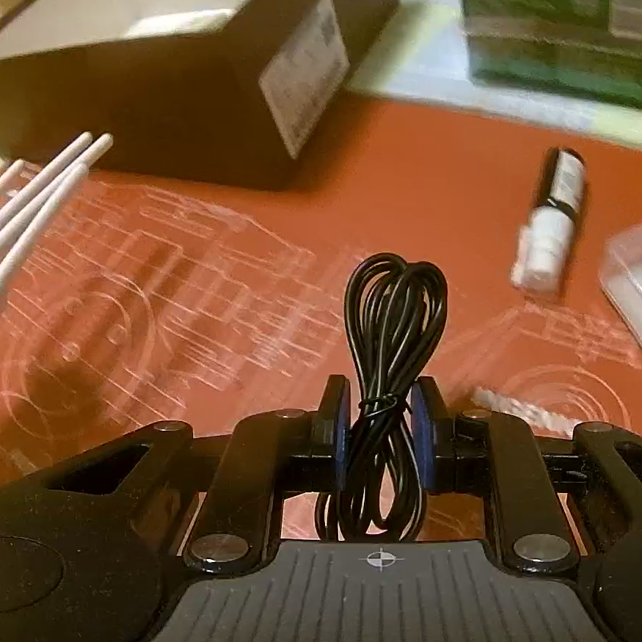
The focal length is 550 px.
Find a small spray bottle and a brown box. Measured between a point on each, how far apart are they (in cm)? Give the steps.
Small spray bottle: pixel (546, 238), depth ≈ 25.9 cm
Brown box: pixel (204, 39), depth ≈ 25.4 cm
Difference across the image ≈ 19.8 cm
Depth difference = 25.9 - 25.4 = 0.5 cm
Straight-line distance = √(difference across the image² + depth difference²) = √(19.8² + 0.5²) = 19.8 cm
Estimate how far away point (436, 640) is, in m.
0.043
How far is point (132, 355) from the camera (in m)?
0.280
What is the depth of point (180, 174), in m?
0.362
